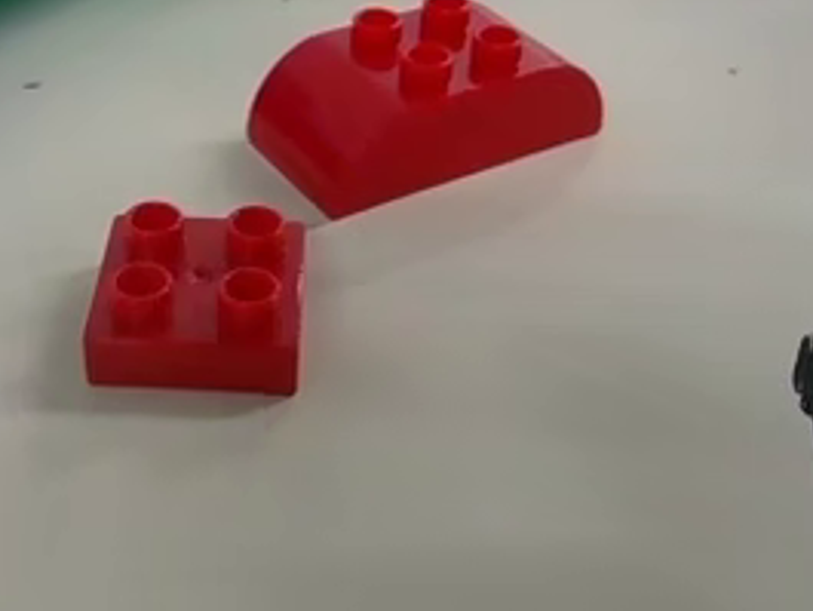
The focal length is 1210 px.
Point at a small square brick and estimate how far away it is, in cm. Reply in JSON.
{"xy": [197, 299], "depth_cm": 18.3}
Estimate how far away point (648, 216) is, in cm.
21.8
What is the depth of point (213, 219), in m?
0.197
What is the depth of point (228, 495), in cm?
16.5
